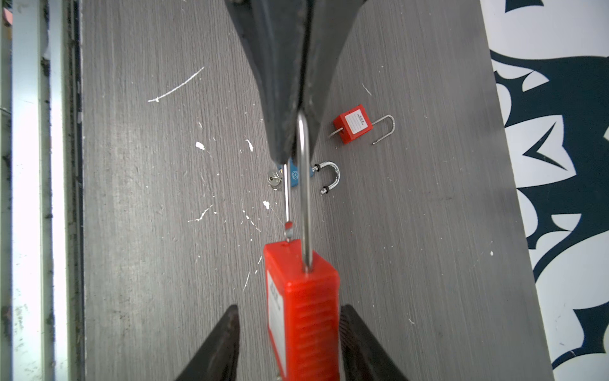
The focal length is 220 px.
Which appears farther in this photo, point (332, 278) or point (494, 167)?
point (494, 167)

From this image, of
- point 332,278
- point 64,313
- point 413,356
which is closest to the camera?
point 332,278

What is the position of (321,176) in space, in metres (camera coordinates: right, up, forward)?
(0.023, 0.019, 0.312)

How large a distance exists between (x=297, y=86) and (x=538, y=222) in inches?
24.55

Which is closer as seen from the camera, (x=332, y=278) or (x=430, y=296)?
(x=332, y=278)

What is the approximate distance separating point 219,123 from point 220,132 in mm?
11

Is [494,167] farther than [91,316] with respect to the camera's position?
Yes

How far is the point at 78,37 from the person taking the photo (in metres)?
0.229

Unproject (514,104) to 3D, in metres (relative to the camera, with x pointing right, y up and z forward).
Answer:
(0.439, 0.169, 0.483)

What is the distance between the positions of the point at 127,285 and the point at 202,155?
152mm

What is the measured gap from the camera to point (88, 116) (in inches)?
8.71

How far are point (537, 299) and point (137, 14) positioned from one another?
2.607 feet

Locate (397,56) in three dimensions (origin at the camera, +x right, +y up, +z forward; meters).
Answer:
(0.163, 0.224, 0.397)

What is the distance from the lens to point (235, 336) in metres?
0.079

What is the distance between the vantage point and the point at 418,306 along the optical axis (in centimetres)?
34.5

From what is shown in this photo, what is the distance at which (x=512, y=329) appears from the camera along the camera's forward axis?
41.6 cm

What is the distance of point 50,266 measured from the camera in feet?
0.646

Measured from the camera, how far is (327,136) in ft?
1.061

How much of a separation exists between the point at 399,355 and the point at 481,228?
0.867 feet

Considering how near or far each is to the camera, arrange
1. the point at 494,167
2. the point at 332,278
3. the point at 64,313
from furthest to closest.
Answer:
the point at 494,167, the point at 64,313, the point at 332,278

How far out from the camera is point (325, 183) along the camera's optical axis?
31.2cm

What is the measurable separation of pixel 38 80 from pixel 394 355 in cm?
53.4

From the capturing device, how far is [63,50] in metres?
0.220
